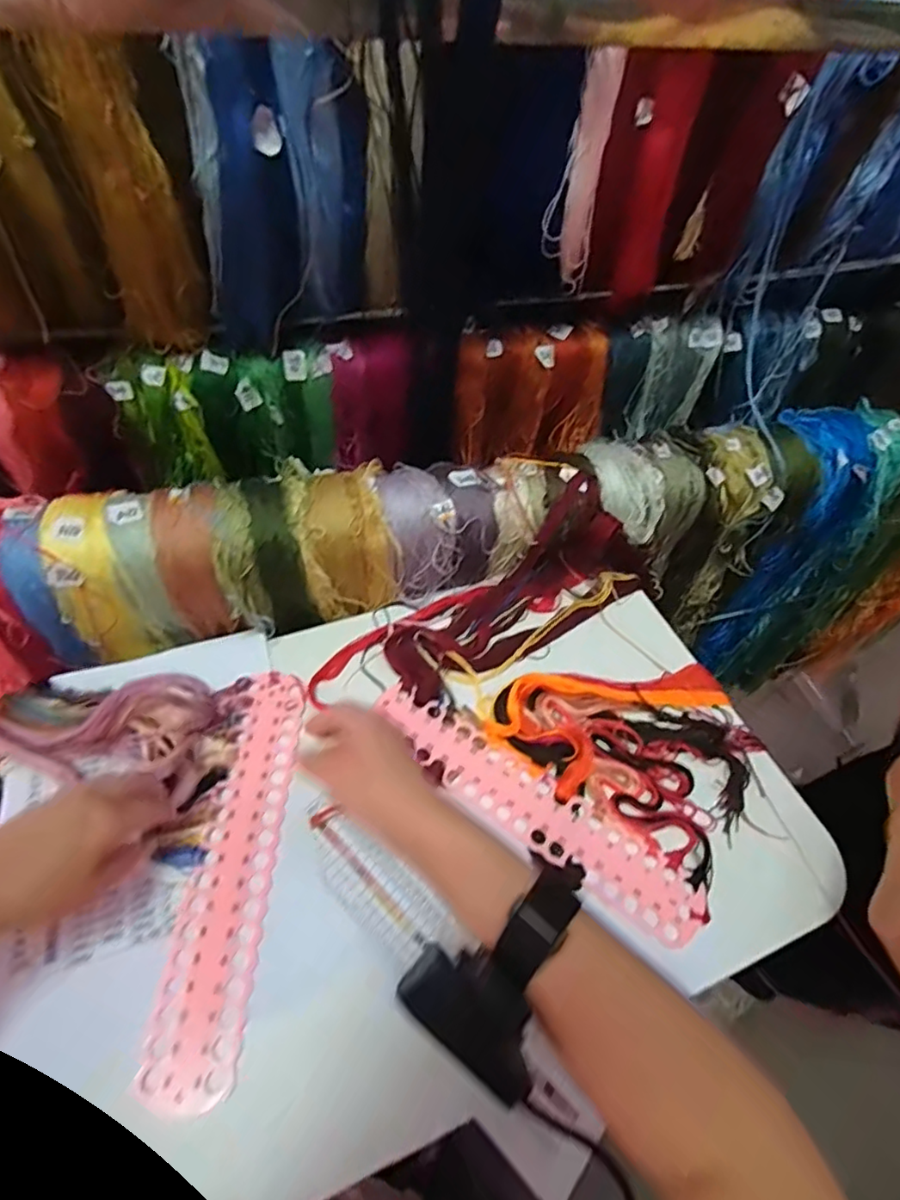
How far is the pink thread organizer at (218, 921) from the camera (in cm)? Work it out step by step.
Endpoints: (274, 674), (176, 1117)
Actual size ≈ 33.6 cm
Apparent size = √((274 - 176)² + (1117 - 674)²) = 454 px
Focal length ≈ 590 px
Distance from the camera = focal length × actual size / apparent size = 590 × 33.6 / 454 = 43.7 cm
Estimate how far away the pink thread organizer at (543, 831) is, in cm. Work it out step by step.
Endpoints: (378, 704), (703, 926)
Actual size ≈ 31.8 cm
Apparent size = √((703 - 378)² + (926 - 704)²) = 394 px
Distance from the camera = focal length × actual size / apparent size = 590 × 31.8 / 394 = 47.6 cm
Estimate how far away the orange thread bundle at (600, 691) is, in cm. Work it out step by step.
Endpoints: (559, 799), (727, 696)
Actual size ≈ 17.6 cm
Apparent size = √((727 - 559)² + (799 - 696)²) = 197 px
Distance from the camera = focal length × actual size / apparent size = 590 × 17.6 / 197 = 52.7 cm
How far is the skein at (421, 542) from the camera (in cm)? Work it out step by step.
Endpoints: (402, 465), (430, 596)
Actual size ≈ 13.5 cm
Apparent size = √((430 - 402)² + (596 - 465)²) = 134 px
Distance from the camera = focal length × actual size / apparent size = 590 × 13.5 / 134 = 59.4 cm
